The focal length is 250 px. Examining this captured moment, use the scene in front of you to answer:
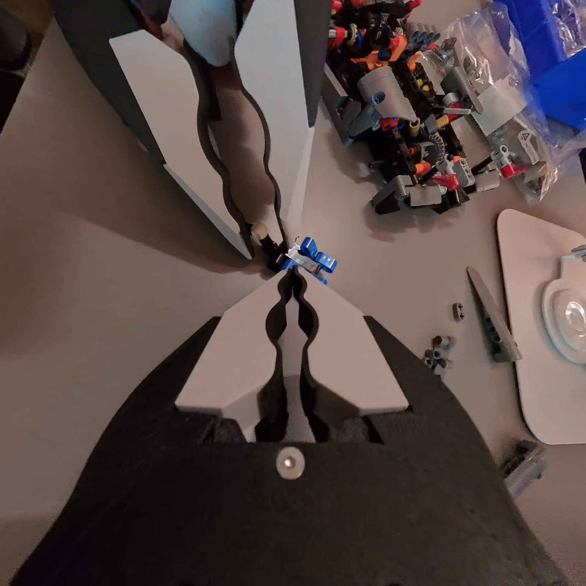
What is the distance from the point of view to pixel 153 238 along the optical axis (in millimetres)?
147

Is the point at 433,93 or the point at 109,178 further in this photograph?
the point at 433,93

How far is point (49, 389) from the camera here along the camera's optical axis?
118 mm

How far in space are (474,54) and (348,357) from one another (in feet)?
1.222

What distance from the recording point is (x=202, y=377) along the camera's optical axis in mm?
71

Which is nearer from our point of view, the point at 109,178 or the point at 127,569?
the point at 127,569

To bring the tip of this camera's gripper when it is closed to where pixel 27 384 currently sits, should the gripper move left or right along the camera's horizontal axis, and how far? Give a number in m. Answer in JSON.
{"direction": "left", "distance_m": 0.125}

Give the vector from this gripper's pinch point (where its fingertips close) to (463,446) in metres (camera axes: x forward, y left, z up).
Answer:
(-0.096, -0.038, -0.050)

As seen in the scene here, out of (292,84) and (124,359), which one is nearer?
(292,84)

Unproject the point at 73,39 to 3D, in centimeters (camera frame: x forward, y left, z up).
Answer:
(8.7, 7.8, 9.0)

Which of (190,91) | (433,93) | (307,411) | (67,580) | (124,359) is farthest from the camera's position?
(433,93)

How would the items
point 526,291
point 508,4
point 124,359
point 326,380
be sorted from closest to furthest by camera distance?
point 326,380
point 124,359
point 526,291
point 508,4

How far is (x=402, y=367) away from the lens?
75 millimetres

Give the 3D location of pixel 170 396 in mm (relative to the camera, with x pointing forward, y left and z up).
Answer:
(66, 33, -28)

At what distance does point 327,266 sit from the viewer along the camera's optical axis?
159mm

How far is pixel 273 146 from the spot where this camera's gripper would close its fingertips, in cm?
6.7

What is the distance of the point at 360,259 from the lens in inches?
7.59

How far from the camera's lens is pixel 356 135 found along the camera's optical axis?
0.200 metres

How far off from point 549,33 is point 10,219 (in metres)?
0.531

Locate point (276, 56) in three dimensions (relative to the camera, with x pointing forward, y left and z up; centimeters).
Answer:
(9.5, 0.6, 9.1)

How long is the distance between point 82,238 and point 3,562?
14.5 cm

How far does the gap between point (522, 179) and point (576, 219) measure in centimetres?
11.0

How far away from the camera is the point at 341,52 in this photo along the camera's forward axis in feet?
0.706

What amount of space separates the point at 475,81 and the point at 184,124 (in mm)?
333

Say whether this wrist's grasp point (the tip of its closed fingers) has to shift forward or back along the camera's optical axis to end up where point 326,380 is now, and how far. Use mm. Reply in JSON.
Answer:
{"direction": "back", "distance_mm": 82}

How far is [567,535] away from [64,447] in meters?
0.362

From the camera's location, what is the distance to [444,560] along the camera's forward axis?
0.126ft
